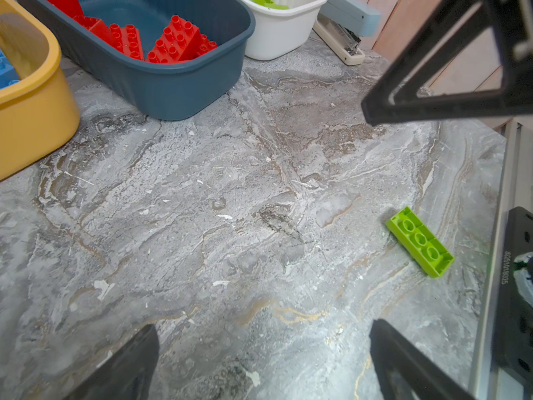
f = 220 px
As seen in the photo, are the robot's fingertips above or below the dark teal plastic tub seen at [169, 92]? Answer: Below.
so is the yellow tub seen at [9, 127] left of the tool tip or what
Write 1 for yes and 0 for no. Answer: 1
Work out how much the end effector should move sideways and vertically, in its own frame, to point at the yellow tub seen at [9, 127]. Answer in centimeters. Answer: 17.3cm left, 6.4cm up.
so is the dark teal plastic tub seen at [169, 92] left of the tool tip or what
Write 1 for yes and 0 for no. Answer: 1
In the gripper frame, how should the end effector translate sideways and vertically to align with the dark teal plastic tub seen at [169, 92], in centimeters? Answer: 8.3cm left, 8.2cm up.
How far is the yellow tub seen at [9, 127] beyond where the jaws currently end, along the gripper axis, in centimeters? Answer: 10.1cm.
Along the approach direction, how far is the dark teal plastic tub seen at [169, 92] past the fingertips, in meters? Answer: 0.165m.
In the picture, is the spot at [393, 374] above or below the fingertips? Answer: Below.
